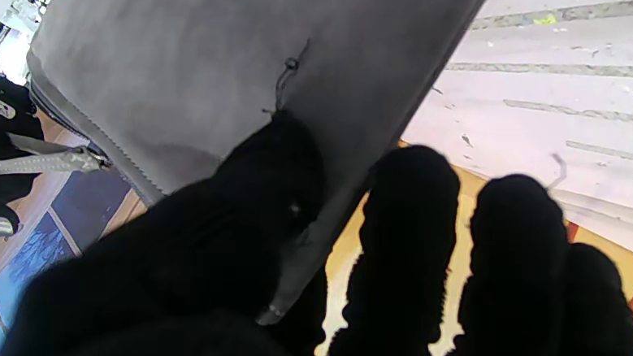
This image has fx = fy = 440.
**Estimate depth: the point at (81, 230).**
0.87 m

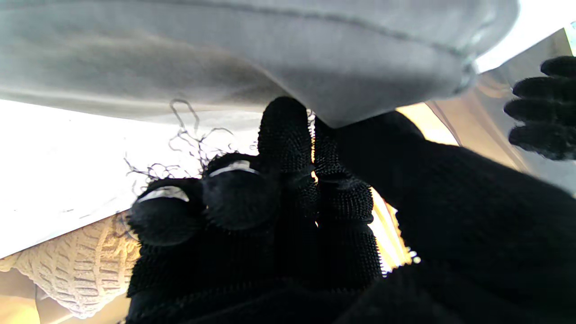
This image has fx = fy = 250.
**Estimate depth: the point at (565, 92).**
0.18 m

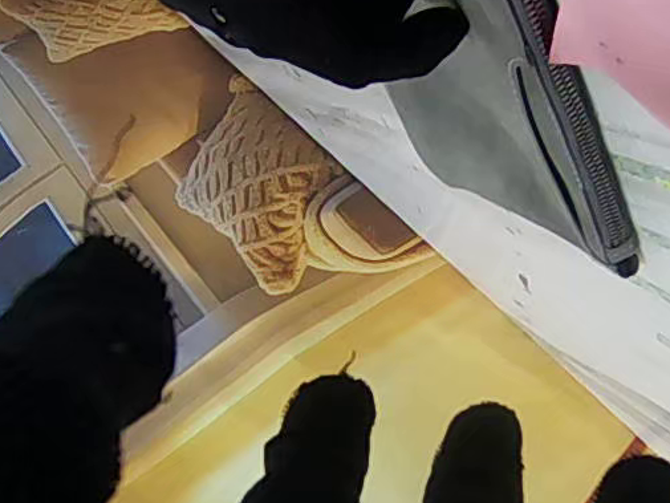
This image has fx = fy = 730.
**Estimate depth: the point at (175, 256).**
0.73 m

